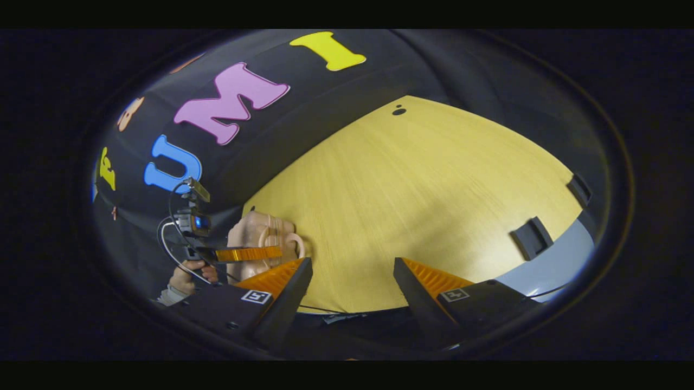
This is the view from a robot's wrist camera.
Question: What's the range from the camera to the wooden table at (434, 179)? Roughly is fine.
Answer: Roughly 31 centimeters.

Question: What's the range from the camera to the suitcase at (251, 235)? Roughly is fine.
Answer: Roughly 35 centimeters.

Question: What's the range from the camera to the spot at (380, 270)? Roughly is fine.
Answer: Roughly 30 centimeters.

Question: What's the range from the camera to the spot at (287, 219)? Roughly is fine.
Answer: Roughly 54 centimeters.

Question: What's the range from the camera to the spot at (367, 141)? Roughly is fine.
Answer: Roughly 49 centimeters.

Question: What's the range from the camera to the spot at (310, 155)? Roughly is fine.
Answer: Roughly 65 centimeters.

